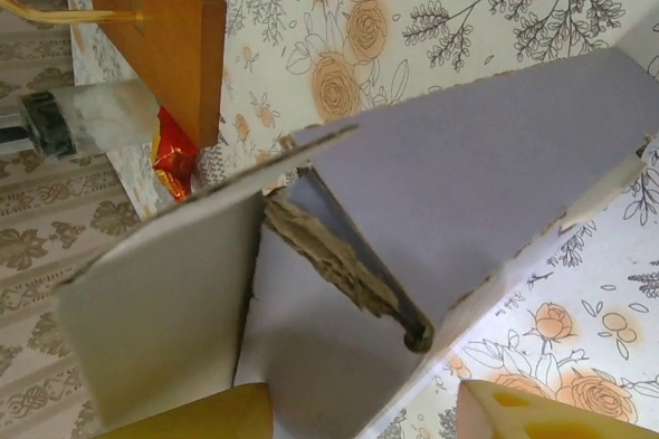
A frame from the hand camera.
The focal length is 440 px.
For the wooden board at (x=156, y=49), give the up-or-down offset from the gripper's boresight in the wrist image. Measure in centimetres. Up 6.2 cm.
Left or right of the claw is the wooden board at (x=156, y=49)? Left.
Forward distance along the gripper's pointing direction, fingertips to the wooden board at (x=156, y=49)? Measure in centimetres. 31.3 cm.
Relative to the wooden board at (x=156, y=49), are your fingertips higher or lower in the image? Lower.
